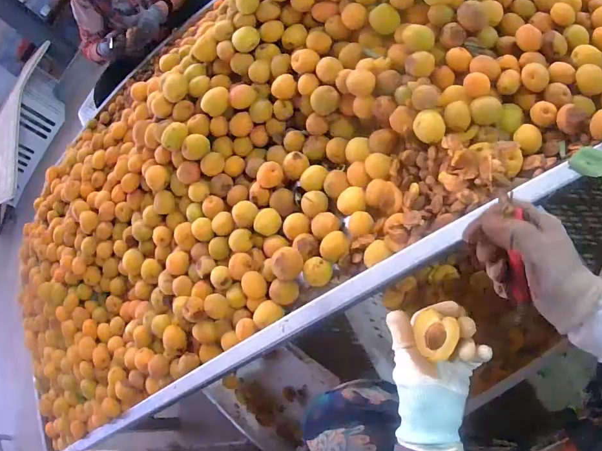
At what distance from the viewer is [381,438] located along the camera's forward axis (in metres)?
0.39

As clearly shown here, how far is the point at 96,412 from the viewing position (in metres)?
0.64

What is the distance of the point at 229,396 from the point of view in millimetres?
1046

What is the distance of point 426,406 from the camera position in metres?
0.31

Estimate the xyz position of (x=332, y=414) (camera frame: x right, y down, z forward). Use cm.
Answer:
(2.5, 20.6, 40.0)

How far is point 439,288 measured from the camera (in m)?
0.73

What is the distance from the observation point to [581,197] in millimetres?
726

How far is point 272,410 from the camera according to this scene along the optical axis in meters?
0.95

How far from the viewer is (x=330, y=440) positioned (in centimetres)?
38.7

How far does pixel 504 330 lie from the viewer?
57.7 centimetres
